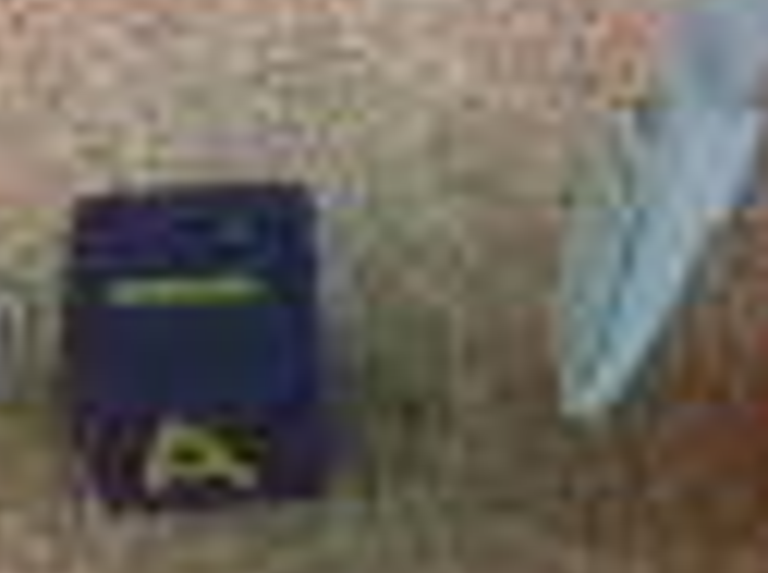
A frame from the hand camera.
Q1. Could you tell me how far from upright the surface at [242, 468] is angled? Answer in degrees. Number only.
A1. 0

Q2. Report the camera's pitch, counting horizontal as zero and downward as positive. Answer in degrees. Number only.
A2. 57

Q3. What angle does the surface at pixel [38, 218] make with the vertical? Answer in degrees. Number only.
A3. 90

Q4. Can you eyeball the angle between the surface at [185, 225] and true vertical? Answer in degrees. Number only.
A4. 89

